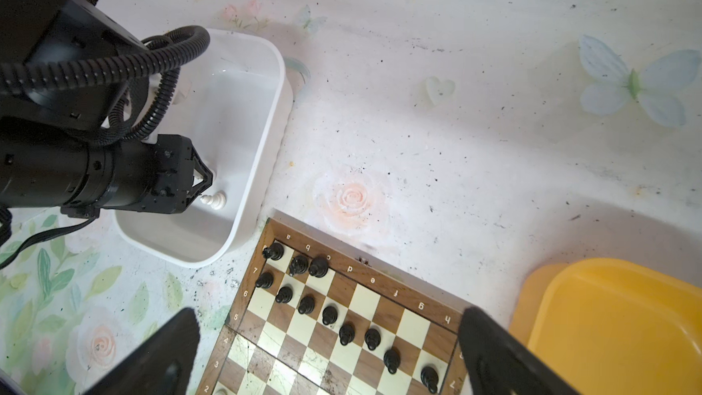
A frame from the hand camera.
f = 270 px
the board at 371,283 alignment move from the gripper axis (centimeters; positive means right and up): 4.7, -13.8
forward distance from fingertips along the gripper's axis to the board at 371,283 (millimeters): 136
